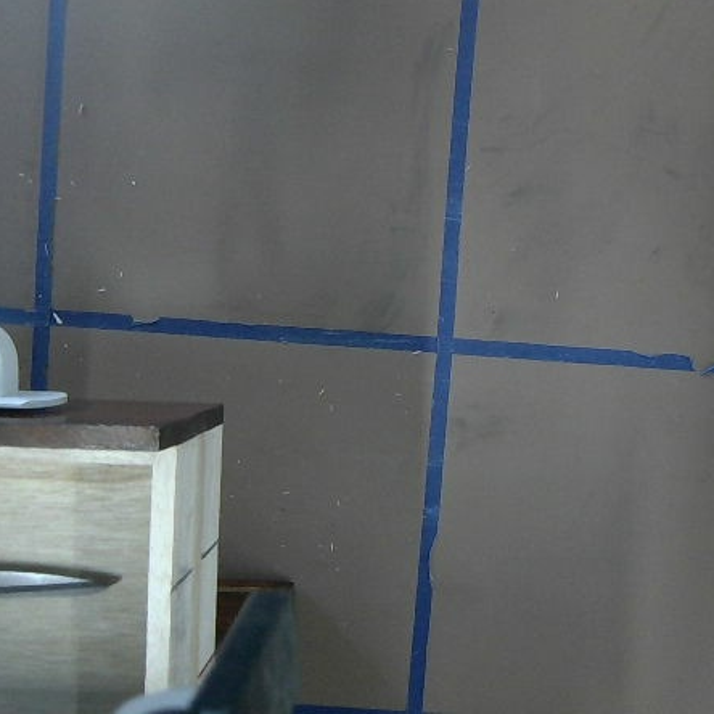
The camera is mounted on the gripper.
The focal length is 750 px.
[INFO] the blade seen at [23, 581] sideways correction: left by 21.2 cm
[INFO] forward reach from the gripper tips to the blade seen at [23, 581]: 16.9 cm
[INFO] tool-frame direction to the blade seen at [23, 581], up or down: down
